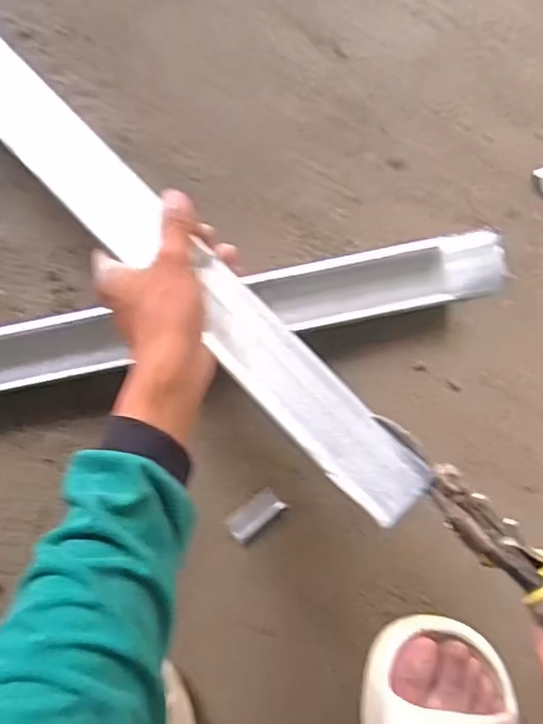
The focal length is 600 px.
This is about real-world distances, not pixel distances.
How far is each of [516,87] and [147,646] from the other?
0.494m

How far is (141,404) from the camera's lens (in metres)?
0.335

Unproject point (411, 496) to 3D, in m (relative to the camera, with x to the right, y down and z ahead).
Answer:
(0.085, 0.084, 0.371)

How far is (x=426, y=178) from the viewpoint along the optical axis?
51.1 centimetres

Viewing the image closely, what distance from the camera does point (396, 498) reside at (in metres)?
0.371

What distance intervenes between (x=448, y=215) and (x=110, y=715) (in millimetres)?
433

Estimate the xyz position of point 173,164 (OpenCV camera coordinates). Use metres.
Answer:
(-0.080, -0.155, 0.496)

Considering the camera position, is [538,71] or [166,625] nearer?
[166,625]

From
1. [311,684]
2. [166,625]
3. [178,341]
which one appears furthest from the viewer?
[311,684]

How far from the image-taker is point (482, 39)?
0.516 m

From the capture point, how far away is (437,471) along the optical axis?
1.230 feet

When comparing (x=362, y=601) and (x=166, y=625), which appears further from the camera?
(x=362, y=601)

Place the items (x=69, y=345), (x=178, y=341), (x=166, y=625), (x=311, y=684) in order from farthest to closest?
1. (x=69, y=345)
2. (x=311, y=684)
3. (x=178, y=341)
4. (x=166, y=625)

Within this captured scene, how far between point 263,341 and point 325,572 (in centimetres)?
22.6

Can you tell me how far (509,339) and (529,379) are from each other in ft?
0.123

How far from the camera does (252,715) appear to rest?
472 mm

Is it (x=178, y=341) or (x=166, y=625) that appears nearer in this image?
(x=166, y=625)

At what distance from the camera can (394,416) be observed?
497 millimetres

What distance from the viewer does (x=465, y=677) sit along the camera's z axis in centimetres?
45.1

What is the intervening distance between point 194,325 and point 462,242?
255mm

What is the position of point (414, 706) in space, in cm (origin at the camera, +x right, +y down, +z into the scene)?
(10.6, 25.7, 43.2)

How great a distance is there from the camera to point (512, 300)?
509mm

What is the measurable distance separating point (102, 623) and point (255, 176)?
1.199ft
